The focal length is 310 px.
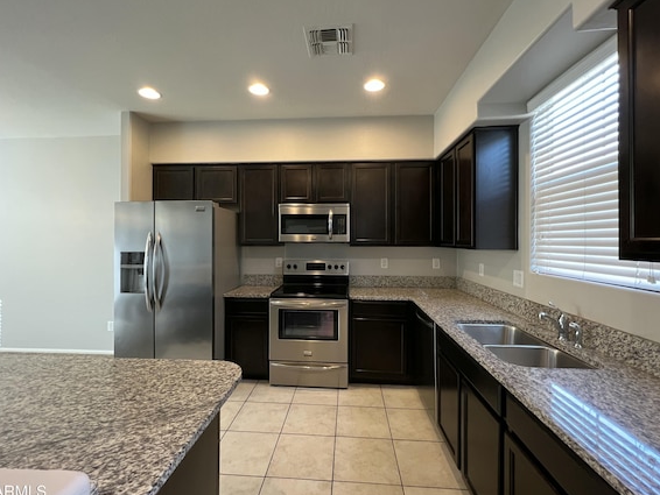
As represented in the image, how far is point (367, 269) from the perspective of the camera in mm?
3578

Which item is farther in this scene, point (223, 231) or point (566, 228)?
point (223, 231)

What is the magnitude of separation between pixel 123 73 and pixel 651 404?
11.4 feet

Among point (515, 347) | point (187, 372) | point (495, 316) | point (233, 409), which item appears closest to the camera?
point (187, 372)

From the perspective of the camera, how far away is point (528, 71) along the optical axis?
1772 mm

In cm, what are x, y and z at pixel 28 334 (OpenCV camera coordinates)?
(-369, 106, 383)

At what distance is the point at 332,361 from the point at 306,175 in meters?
1.91

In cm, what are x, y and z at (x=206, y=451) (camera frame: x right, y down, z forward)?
(-44, 72, 113)

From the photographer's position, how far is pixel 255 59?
2181 millimetres

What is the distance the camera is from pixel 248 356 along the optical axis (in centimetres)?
310

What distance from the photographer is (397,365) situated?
118 inches

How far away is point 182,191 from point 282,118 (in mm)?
1356

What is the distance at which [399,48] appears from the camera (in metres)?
2.06

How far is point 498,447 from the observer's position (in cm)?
136

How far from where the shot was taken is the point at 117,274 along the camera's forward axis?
114 inches

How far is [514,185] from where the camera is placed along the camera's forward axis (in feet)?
7.67

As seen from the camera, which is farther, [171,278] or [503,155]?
[171,278]

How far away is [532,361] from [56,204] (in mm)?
5036

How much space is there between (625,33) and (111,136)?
15.0 ft

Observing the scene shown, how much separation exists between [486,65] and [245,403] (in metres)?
3.14

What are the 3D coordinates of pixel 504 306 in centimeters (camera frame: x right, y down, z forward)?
(133, 45, 245)

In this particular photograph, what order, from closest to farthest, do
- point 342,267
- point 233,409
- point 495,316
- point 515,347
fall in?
point 515,347
point 495,316
point 233,409
point 342,267
